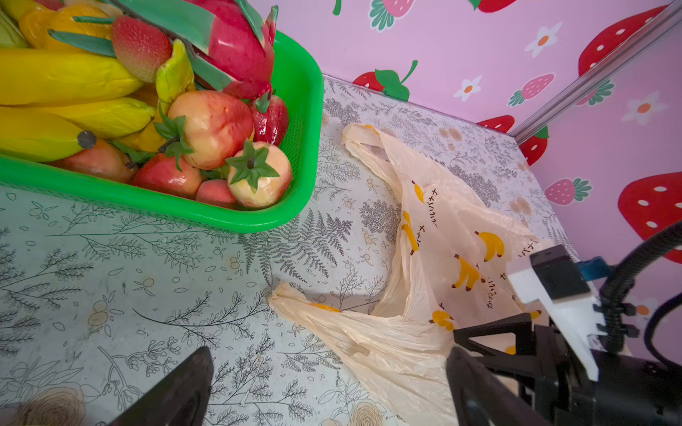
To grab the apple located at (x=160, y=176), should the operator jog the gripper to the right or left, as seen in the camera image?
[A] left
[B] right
A
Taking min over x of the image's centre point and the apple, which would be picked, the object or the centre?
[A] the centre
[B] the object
B
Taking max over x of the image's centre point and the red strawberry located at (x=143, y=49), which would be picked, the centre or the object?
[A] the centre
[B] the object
A
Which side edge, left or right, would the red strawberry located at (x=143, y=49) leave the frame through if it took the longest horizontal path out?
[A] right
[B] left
A
